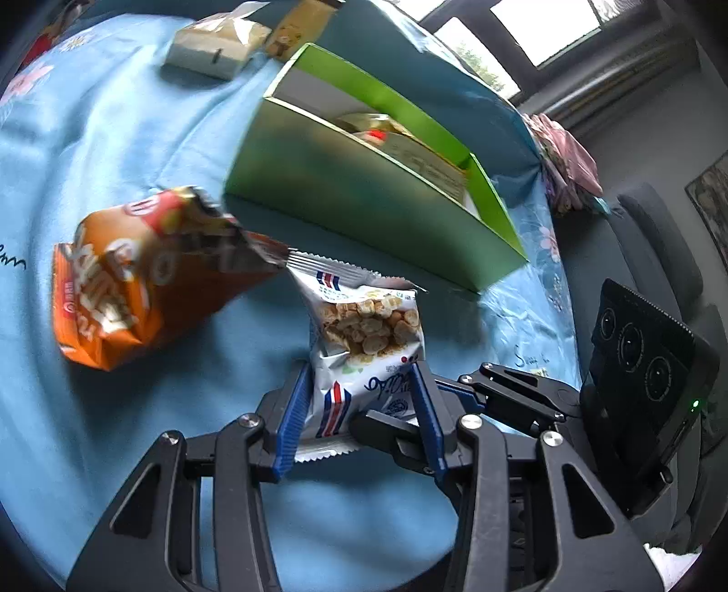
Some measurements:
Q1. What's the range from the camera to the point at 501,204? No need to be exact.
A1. Maybe 11 in.

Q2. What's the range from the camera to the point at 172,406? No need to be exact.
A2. Maybe 3 in.

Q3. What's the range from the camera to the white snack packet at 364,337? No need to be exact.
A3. Maybe 5 in.

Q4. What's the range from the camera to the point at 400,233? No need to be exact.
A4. Maybe 8 in.

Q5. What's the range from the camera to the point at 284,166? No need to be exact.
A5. Maybe 6 in.

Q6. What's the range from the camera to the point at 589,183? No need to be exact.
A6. Maybe 25 in.

